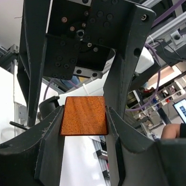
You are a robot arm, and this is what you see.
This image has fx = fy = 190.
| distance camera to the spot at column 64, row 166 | 690 mm. |
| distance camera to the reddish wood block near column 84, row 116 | 125 mm. |
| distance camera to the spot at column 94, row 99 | 142 mm. |
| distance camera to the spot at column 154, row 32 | 842 mm. |
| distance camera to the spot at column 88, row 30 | 186 mm. |
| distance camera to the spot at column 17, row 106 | 651 mm. |
